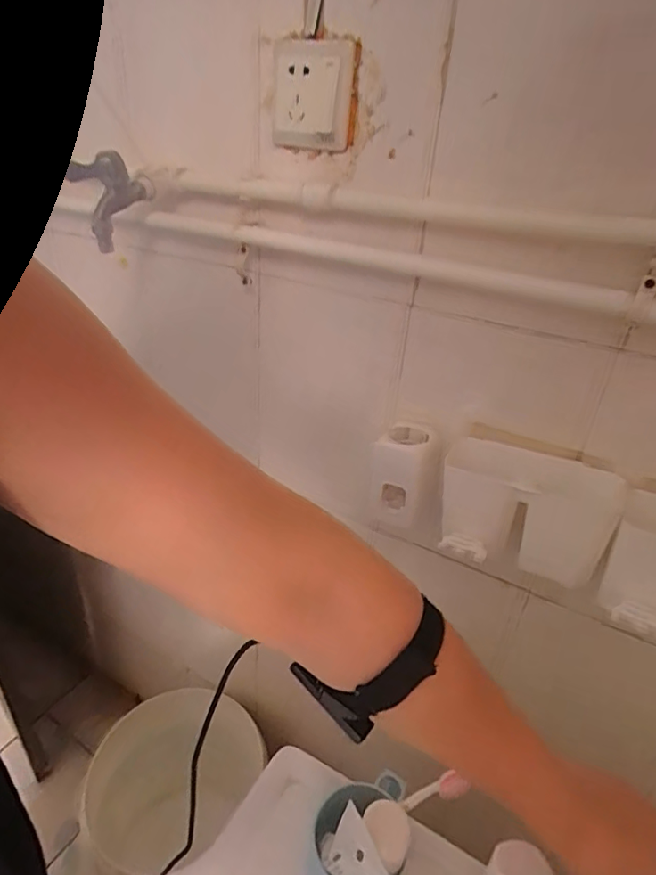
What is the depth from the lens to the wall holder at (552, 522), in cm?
51.0
